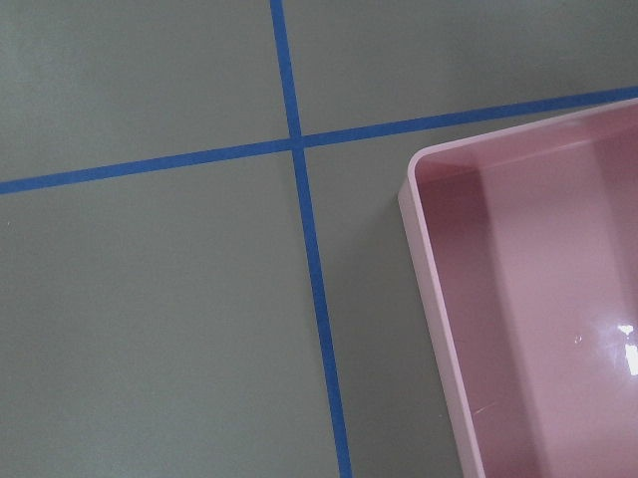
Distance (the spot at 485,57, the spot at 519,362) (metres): 0.253
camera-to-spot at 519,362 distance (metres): 0.376
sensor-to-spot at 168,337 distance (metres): 0.382
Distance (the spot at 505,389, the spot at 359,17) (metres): 0.329
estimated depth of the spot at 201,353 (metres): 0.382
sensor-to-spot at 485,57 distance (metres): 0.385
